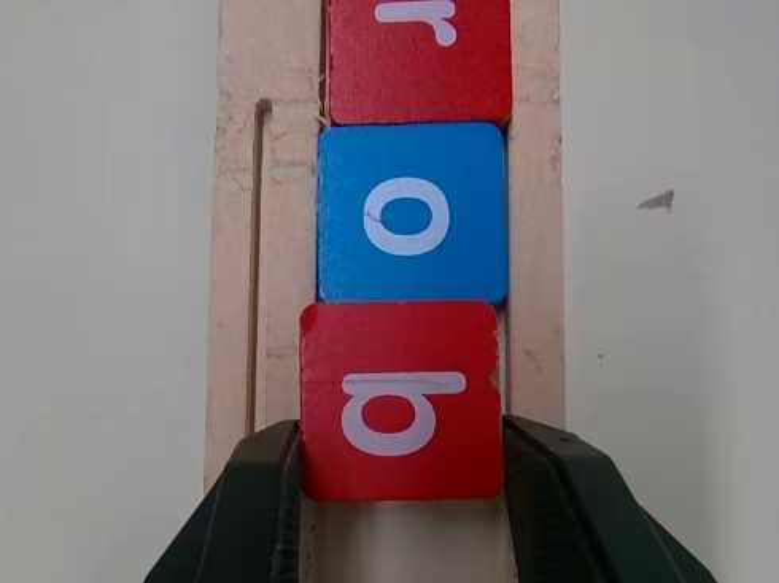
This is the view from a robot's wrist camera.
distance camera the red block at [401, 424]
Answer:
9.4 cm
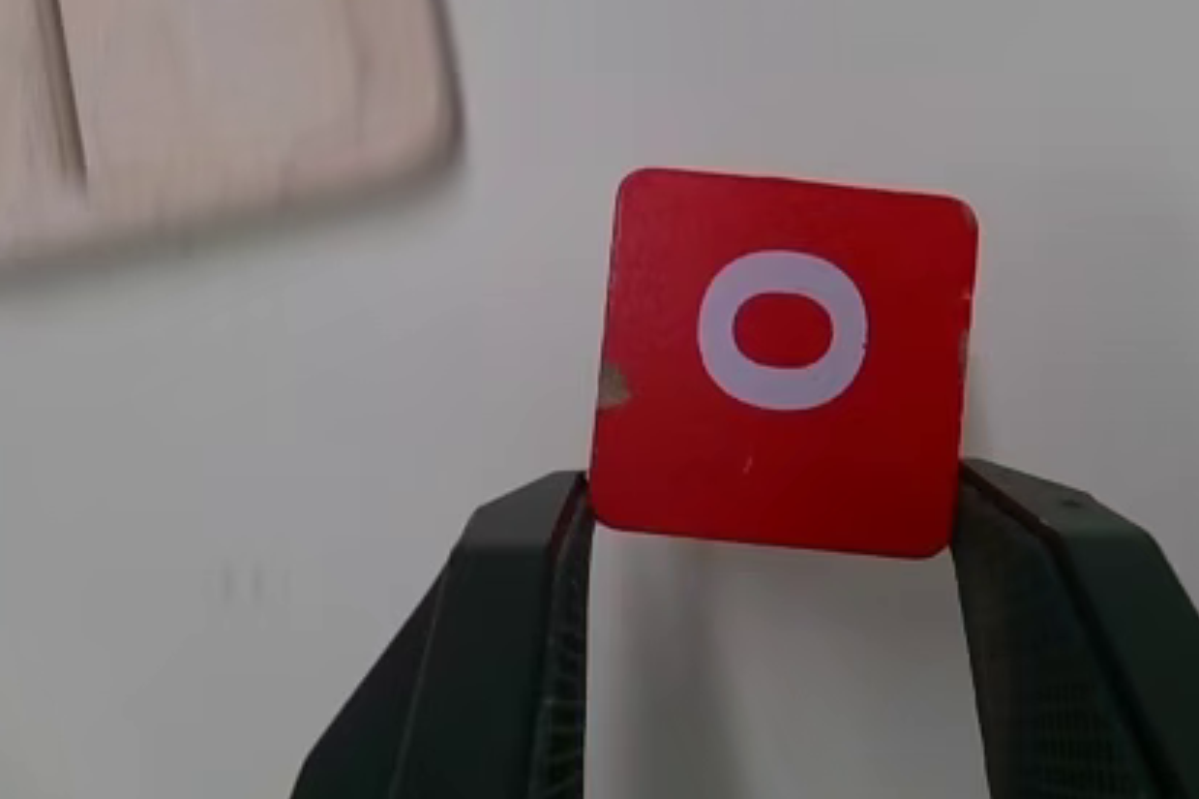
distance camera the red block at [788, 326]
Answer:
9.5 cm
